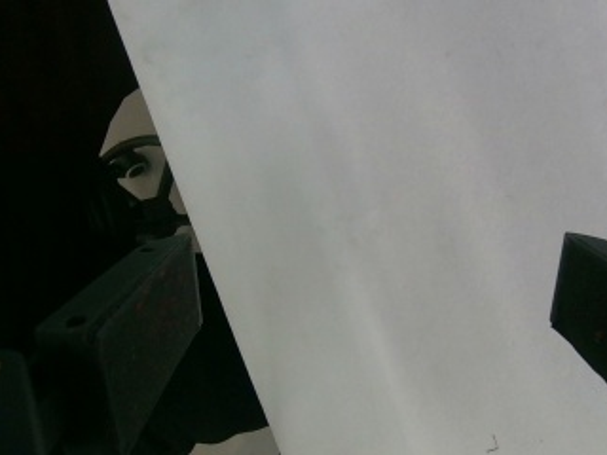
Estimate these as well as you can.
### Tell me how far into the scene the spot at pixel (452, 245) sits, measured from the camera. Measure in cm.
17.9 cm

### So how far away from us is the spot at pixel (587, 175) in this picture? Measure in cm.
16.2 cm

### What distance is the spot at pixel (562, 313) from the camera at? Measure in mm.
93 mm

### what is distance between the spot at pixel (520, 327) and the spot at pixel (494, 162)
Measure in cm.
7.4 cm

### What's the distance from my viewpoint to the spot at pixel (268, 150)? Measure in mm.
194 mm

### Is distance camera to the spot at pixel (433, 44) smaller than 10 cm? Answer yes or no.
no

